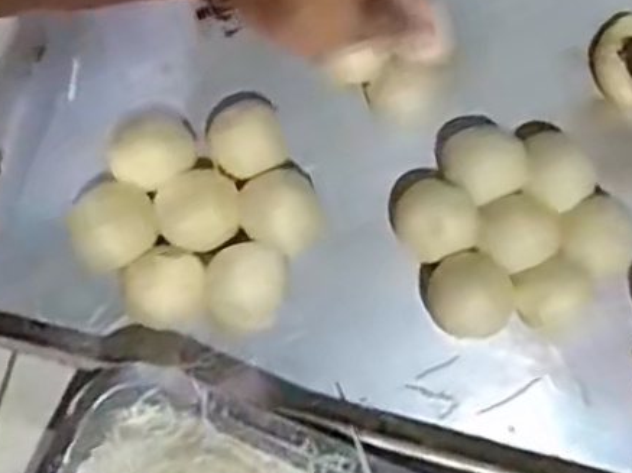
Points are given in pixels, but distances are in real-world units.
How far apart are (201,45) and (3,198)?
0.472 ft

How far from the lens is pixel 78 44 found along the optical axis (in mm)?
504

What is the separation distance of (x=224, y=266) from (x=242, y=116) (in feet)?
0.27

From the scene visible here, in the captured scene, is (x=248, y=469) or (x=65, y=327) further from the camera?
(x=65, y=327)

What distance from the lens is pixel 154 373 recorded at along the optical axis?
17.30 inches

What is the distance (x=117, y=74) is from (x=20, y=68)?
0.05 m

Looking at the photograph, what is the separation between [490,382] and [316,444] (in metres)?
0.11

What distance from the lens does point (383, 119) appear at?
20.11 inches

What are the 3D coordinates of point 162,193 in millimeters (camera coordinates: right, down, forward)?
(-84, -24, 479)

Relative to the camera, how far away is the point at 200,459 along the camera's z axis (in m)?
0.44

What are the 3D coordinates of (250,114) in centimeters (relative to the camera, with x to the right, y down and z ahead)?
(-3.6, -6.7, 47.6)

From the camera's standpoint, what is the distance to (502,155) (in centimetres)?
47.2

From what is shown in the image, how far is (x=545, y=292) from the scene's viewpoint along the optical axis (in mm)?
463

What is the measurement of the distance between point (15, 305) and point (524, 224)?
0.932 ft

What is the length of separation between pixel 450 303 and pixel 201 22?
0.22 meters

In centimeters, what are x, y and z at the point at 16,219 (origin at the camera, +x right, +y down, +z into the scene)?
(-17.0, -1.1, 49.9)

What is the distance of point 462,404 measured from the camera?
1.568 ft

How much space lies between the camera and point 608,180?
0.49 metres

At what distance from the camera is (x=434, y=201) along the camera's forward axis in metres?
0.47

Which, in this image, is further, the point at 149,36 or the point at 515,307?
the point at 149,36
